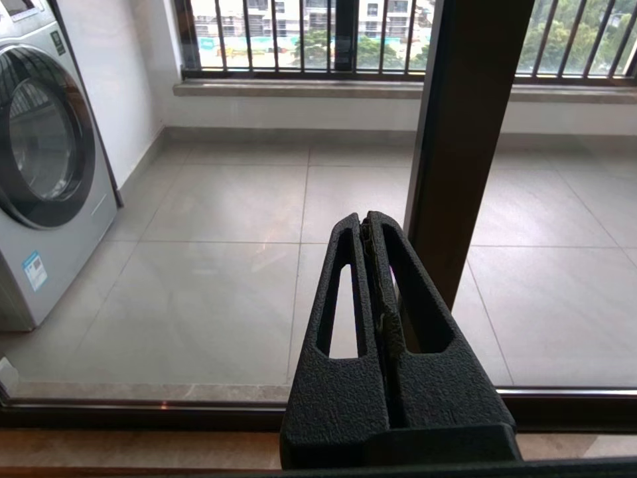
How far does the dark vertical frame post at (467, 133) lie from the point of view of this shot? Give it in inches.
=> About 21.5 inches.
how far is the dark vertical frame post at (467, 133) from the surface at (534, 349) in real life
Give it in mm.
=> About 904 millimeters.
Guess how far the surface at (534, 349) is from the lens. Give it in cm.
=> About 120.4 centimeters.
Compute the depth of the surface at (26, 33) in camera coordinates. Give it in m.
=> About 1.131 meters.
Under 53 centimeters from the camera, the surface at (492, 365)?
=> No.
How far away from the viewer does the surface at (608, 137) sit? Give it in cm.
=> About 212.1 centimeters.
